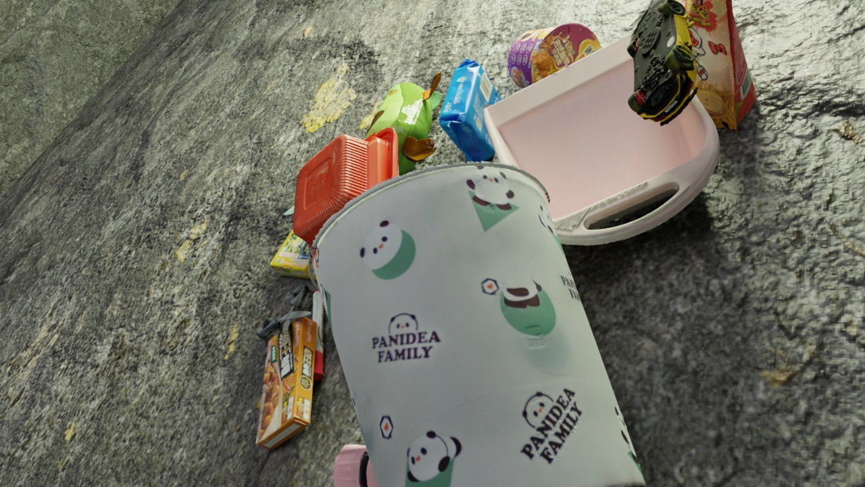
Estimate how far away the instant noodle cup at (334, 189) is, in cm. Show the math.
Edges: (293, 220), (397, 135)
Real size across the view ≈ 18.4 cm
Apparent size = √((397 − 293)² + (220 − 135)²) = 134 px
Focal length ≈ 620 px
Distance = focal length × real size / apparent size = 620 × 18.4 / 134 = 85.1 cm
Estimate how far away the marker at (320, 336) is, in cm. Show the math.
Edges: (318, 290), (318, 380)
Real size across the view ≈ 11.9 cm
Apparent size = 380 − 290 = 90 px
Distance = focal length × real size / apparent size = 620 × 11.9 / 90 = 82.0 cm
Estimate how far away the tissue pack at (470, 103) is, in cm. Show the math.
Edges: (477, 62), (466, 160)
Real size across the view ≈ 14.0 cm
Apparent size = √((477 − 466)² + (160 − 62)²) = 99 px
Distance = focal length × real size / apparent size = 620 × 14.0 / 99 = 87.7 cm
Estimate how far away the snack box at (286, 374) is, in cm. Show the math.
Edges: (296, 319), (282, 443)
Real size across the view ≈ 15.3 cm
Apparent size = √((296 − 282)² + (443 − 319)²) = 125 px
Distance = focal length × real size / apparent size = 620 × 15.3 / 125 = 75.9 cm
